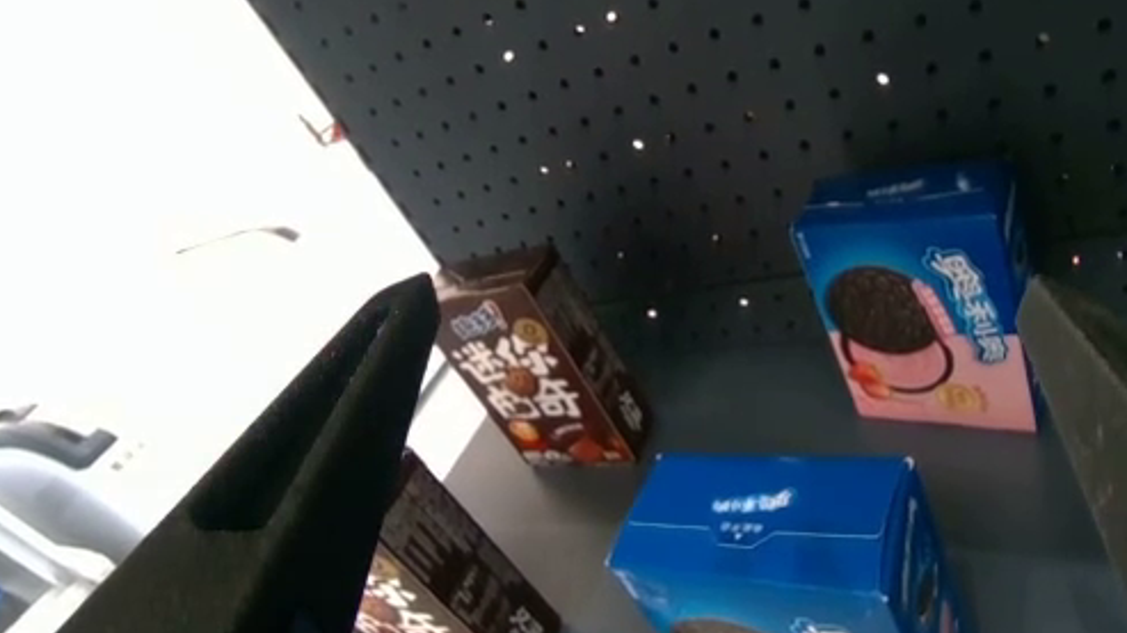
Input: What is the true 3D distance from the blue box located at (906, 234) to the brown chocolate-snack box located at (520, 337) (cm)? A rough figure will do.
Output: 23 centimeters
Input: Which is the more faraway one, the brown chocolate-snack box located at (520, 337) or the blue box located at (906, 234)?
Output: the brown chocolate-snack box
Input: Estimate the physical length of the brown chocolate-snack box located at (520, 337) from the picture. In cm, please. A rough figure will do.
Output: 16 centimeters
